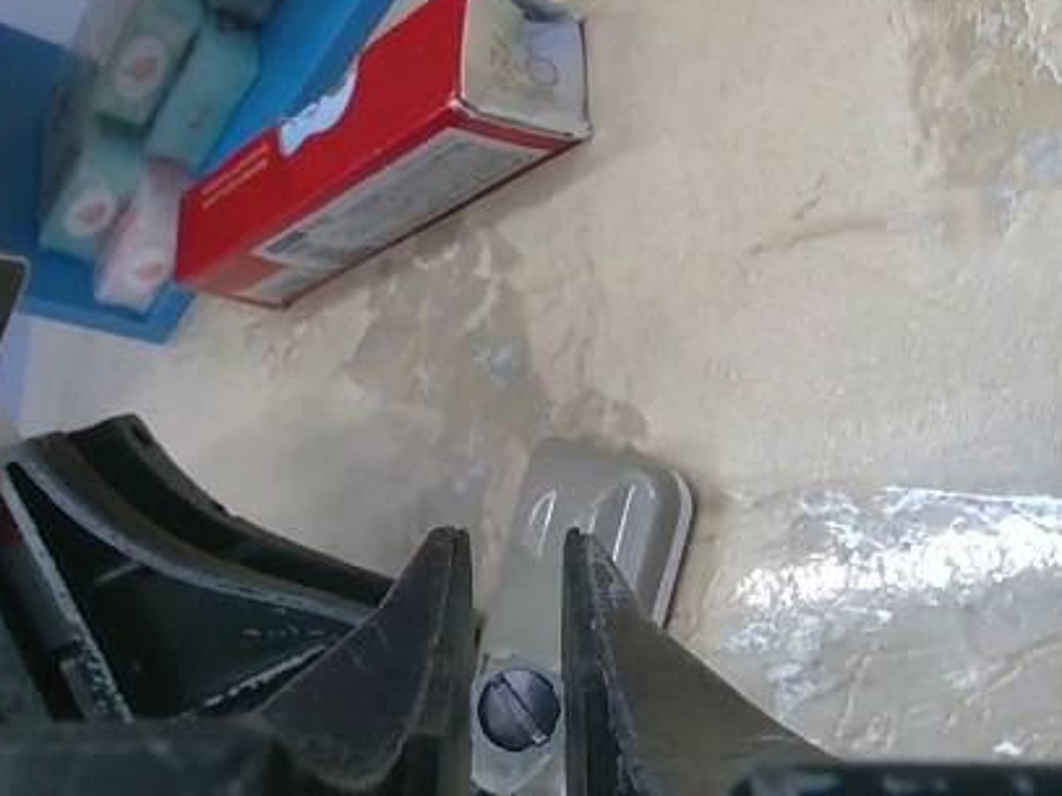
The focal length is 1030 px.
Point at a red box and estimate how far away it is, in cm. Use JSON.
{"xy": [468, 95], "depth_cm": 26.4}
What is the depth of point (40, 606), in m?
0.243
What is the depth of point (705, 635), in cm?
22.7
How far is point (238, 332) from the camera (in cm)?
46.0
